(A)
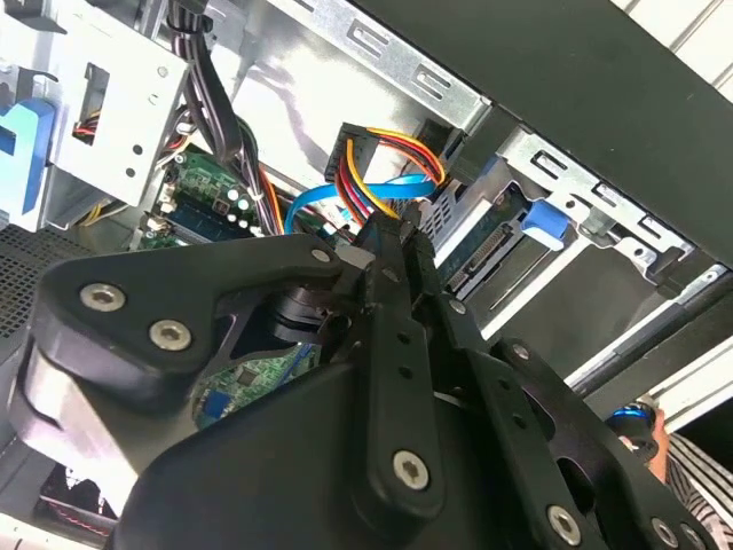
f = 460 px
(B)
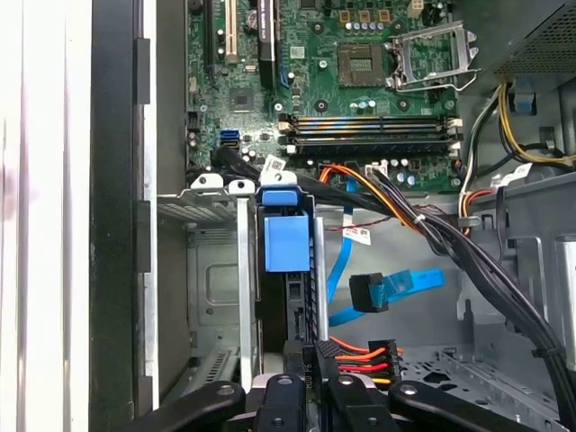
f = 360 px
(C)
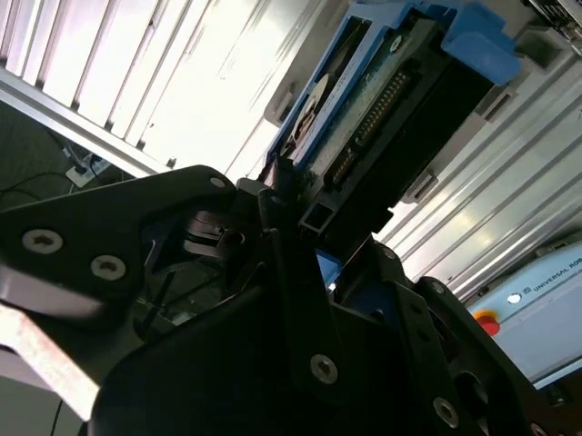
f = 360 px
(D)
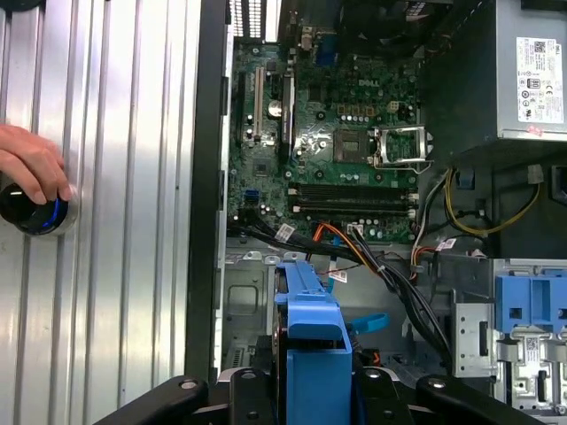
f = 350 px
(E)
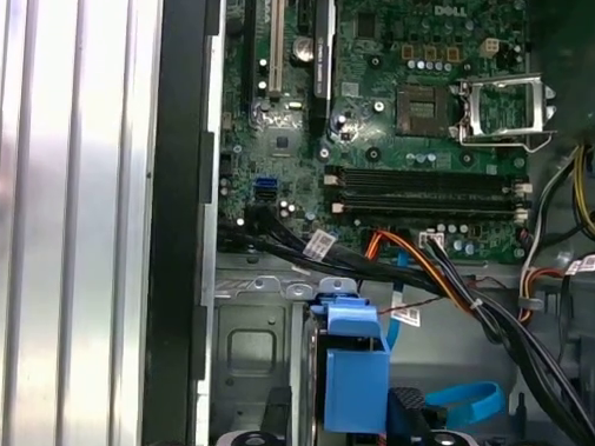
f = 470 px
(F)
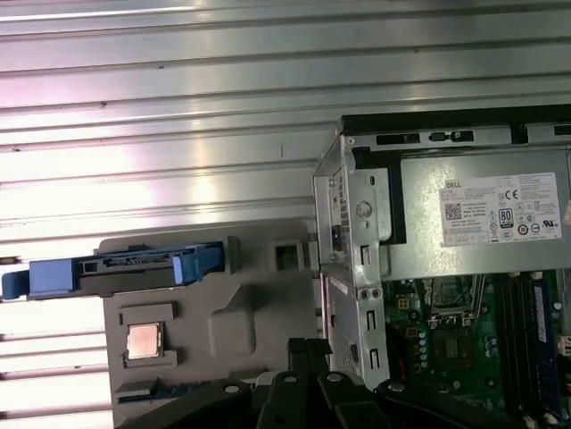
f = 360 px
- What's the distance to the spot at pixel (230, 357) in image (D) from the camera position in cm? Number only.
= 38.7
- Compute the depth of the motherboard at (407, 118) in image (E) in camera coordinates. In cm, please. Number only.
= 36.6
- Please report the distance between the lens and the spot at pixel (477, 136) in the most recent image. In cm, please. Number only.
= 21.6
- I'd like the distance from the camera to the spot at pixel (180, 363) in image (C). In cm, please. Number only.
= 6.1
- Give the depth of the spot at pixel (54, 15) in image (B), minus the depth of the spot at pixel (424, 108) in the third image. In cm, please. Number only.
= 24.4
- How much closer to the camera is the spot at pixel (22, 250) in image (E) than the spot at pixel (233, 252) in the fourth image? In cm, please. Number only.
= 6.4
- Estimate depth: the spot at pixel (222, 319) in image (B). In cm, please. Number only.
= 31.5
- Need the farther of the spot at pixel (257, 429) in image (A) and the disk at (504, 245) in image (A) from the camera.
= disk at (504, 245) in image (A)
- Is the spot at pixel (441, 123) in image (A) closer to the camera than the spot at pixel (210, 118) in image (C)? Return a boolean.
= true
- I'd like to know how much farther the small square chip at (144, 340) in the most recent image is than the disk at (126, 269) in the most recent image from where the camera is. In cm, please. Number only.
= 13.3
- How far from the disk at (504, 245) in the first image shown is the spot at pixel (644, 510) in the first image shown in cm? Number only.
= 11.4
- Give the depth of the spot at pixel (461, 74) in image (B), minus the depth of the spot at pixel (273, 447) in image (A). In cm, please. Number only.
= 23.9
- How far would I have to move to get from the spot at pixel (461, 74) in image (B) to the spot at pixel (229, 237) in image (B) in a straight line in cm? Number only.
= 24.6
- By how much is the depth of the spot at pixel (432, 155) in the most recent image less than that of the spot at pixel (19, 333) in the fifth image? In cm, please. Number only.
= 14.2
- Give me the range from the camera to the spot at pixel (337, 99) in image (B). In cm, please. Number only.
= 32.2
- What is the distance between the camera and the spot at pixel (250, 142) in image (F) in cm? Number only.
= 38.4
